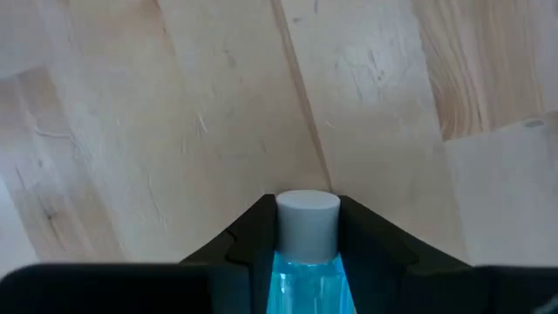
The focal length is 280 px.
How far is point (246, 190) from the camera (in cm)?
10.9
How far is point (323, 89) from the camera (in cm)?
10.0
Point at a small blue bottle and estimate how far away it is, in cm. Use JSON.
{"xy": [309, 289], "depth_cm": 9.9}
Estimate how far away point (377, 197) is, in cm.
10.5
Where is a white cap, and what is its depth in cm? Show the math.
Position in the image: (309, 208)
Opposite edges: (308, 190), (308, 263)
Apparent size = 263 - 190 = 73 px
Physical size ~ 2.5 cm
Distance from the camera = focal length * physical size / apparent size = 280 * 2.5 / 73 = 9.6 cm
